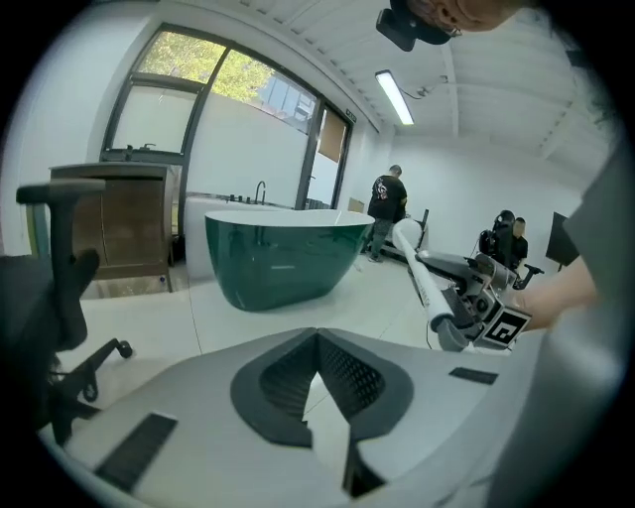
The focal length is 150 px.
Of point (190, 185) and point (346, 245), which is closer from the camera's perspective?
point (346, 245)

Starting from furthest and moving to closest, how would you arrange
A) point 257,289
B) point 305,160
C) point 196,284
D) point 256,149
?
1. point 305,160
2. point 256,149
3. point 196,284
4. point 257,289

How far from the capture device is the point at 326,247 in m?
0.922

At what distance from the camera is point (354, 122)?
271.2cm

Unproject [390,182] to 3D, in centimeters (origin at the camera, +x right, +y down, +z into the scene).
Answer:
(134.8, -131.9, 252.3)

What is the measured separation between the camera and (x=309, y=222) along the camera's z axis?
62.29 inches

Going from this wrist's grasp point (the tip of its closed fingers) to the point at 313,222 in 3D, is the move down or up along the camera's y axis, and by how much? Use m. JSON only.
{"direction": "up", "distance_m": 0.370}

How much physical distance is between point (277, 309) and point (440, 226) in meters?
3.913

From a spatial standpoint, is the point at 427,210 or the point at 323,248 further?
the point at 427,210

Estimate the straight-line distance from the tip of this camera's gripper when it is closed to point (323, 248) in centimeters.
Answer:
80.2

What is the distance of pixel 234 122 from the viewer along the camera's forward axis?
1.512 meters

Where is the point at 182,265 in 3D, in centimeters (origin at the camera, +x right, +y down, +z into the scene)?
(-139.4, 14.0, 121.0)

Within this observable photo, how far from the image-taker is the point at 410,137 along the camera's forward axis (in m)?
3.085

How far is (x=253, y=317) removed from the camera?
2.676ft

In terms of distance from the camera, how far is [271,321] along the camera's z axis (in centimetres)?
82.3

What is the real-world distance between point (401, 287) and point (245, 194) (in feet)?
8.494

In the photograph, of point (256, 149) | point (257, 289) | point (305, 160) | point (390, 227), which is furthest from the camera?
point (390, 227)

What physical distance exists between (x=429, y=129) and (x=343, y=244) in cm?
451.4

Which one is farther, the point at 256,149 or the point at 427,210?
the point at 427,210

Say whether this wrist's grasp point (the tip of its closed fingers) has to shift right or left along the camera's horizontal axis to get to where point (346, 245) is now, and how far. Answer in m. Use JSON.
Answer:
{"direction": "right", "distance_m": 0.187}

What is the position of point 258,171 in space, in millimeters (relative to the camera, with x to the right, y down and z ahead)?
(-929, -1241, 2048)

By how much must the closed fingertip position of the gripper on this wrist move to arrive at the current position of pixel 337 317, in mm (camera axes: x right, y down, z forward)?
(125, 407, 889)

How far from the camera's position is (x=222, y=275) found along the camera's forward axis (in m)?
0.749

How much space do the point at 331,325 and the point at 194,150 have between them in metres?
2.405

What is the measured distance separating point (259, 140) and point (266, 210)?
4.909ft

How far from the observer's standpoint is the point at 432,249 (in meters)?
3.164

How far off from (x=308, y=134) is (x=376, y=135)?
2.277m
